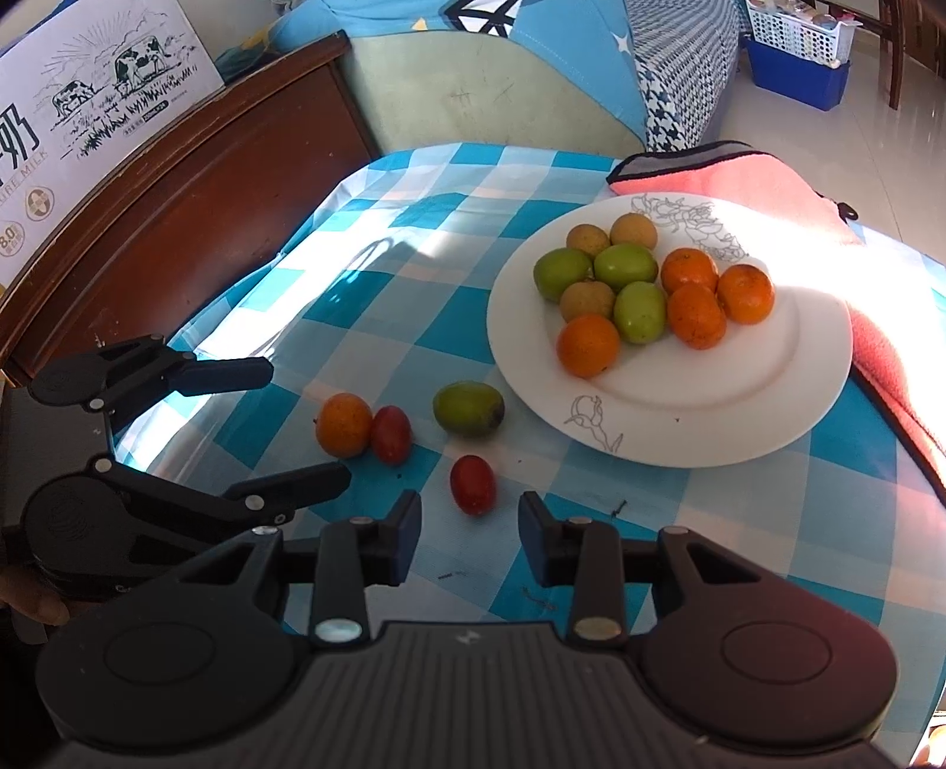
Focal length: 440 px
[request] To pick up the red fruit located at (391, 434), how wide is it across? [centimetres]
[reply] 2.1
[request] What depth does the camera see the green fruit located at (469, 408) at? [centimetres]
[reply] 19.8
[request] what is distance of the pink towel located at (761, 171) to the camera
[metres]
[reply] 0.229
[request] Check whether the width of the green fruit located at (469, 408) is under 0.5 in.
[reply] nope
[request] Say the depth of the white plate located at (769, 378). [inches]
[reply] 6.8
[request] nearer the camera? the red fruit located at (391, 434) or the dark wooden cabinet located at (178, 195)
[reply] red fruit
